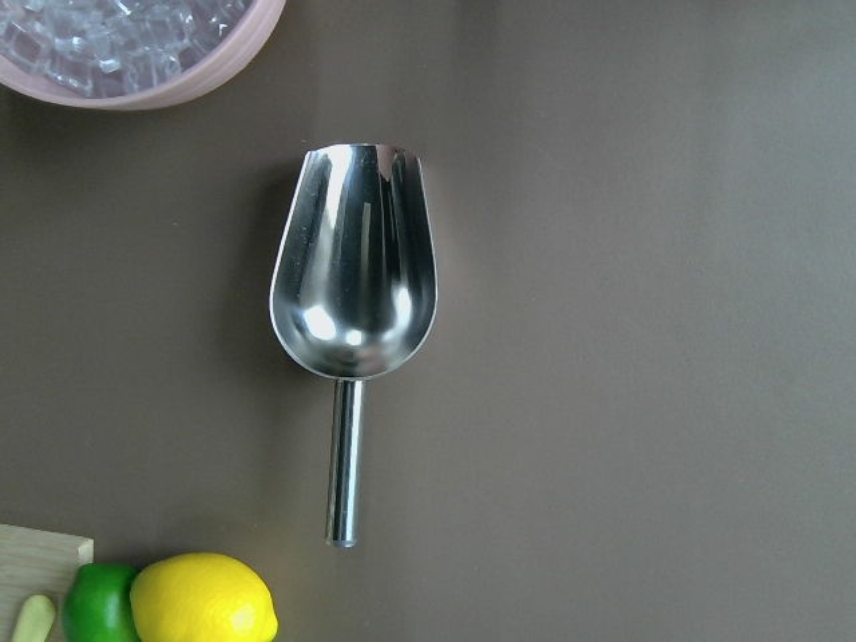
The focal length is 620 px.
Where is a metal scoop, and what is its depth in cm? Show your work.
Position in the image: (355, 274)
Edges: (275, 328), (410, 355)
Apparent size = √((410 - 275)² + (355 - 328)²) = 138 px
Real size ≈ 7.9 cm
Distance from the camera = focal length × real size / apparent size = 620 × 7.9 / 138 = 35.5 cm
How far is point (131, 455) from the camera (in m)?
0.413
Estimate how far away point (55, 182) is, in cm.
40.4
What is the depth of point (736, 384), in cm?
38.7
